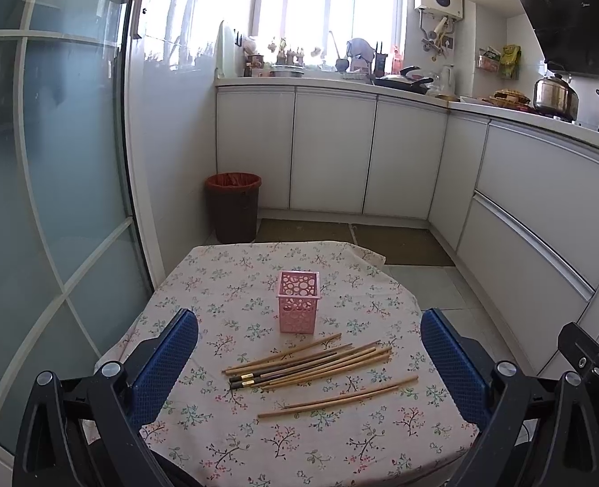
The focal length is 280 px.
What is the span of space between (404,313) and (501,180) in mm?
687

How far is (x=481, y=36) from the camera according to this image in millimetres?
1075

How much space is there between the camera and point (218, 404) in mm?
367

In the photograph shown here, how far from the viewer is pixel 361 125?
124.6 cm

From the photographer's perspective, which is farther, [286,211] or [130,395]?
[286,211]

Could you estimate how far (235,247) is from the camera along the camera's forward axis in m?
0.772

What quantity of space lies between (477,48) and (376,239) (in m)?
1.418

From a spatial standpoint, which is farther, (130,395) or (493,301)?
(493,301)

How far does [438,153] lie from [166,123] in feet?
4.246

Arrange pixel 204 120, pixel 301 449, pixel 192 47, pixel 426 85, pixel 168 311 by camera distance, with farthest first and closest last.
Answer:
1. pixel 426 85
2. pixel 204 120
3. pixel 192 47
4. pixel 168 311
5. pixel 301 449

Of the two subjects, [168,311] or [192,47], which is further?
[192,47]

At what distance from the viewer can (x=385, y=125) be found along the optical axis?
1.237m

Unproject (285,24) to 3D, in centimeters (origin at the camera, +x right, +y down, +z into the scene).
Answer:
(-11.9, -153.7, 149.8)

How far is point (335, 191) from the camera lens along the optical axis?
143.1cm

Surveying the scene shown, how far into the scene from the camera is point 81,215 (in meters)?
0.356

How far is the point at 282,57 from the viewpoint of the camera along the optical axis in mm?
1556

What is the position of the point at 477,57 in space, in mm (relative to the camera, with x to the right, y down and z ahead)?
(1098, -1155, 1154)

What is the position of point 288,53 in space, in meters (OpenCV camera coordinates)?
(-0.088, -1.292, 1.556)

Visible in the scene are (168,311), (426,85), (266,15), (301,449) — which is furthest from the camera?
(266,15)

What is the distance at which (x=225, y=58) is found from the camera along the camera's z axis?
3.723ft

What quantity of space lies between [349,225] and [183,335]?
1470 millimetres

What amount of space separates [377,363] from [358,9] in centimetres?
213.8

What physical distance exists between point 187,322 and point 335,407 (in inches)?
14.58
